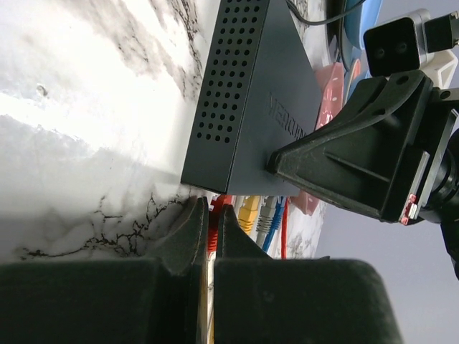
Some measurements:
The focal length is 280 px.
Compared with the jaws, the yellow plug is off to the right.
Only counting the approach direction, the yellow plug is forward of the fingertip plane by 1.8cm.
